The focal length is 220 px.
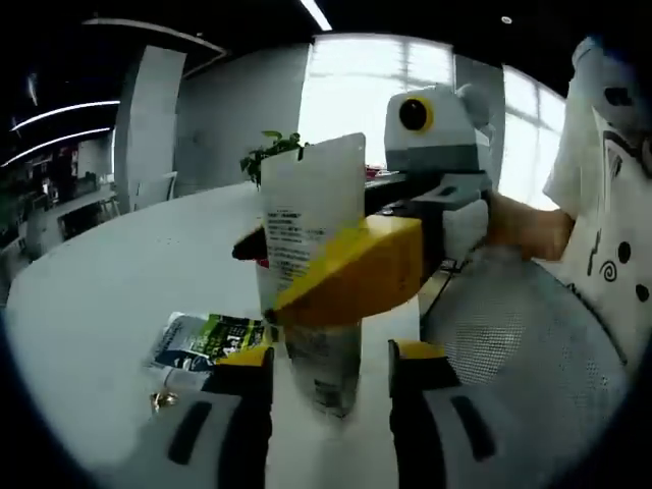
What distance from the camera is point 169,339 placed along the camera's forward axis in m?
0.204

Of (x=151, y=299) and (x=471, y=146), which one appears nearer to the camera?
(x=471, y=146)

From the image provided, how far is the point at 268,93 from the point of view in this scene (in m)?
2.171

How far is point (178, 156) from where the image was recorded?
2688 mm

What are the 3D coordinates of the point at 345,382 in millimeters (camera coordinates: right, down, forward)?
(8, 70, 93)

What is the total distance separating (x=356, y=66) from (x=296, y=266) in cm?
277.6

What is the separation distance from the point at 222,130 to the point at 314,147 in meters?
3.199

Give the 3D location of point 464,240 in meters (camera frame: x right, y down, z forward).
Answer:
(0.052, -0.001, 0.073)

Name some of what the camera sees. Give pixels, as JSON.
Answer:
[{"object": "white table", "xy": [92, 295]}]

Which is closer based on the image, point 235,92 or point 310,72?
point 310,72

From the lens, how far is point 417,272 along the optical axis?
65 mm

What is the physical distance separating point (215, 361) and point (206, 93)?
3.654 metres

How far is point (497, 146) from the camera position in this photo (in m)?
1.688

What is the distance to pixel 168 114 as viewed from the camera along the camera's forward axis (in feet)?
5.940

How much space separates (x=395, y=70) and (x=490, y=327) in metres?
2.697

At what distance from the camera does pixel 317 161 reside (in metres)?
0.078

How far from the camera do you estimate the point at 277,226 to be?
9.2 cm

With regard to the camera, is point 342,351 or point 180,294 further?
point 180,294
